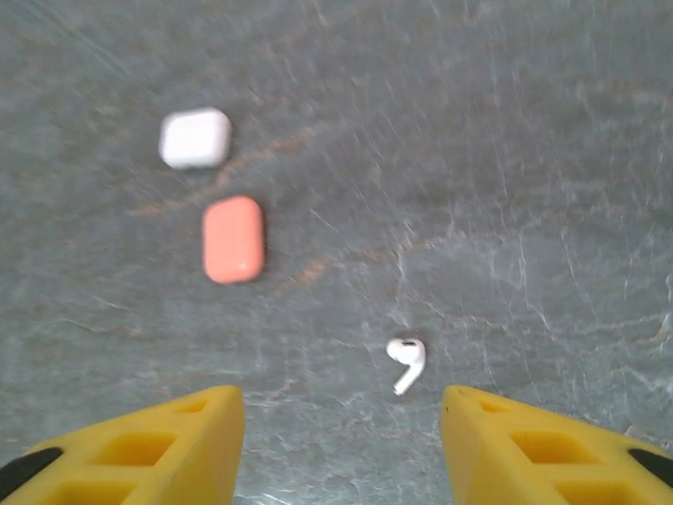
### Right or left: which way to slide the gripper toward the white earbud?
right

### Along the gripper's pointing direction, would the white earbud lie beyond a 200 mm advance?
no

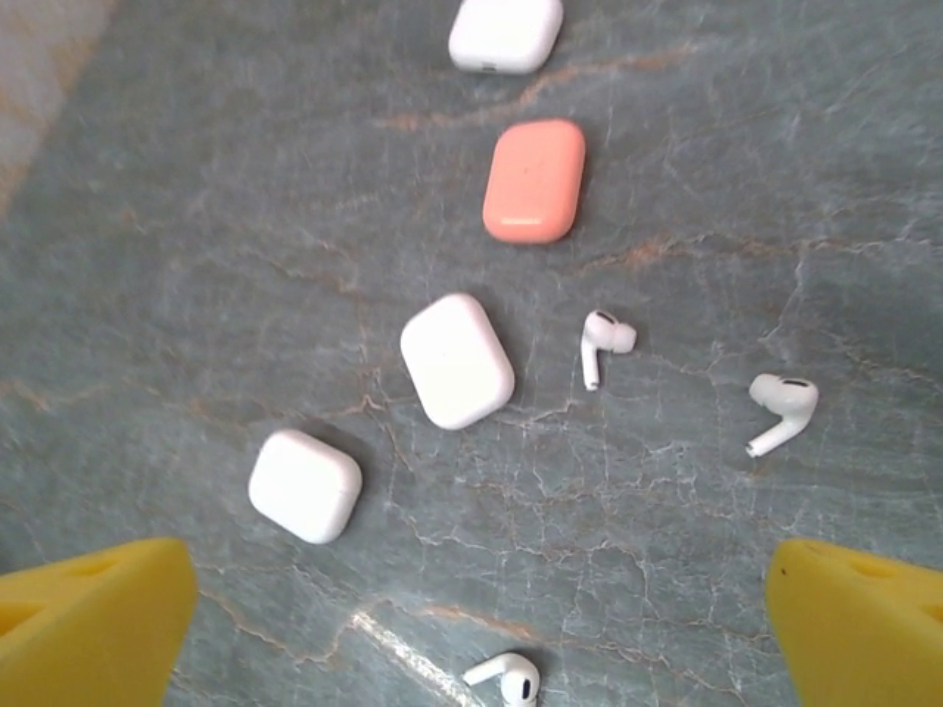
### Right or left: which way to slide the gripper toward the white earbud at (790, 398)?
right

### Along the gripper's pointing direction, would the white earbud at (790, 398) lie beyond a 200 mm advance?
no

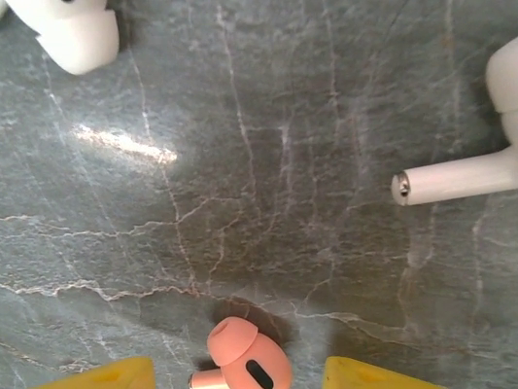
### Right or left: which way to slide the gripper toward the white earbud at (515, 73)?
right

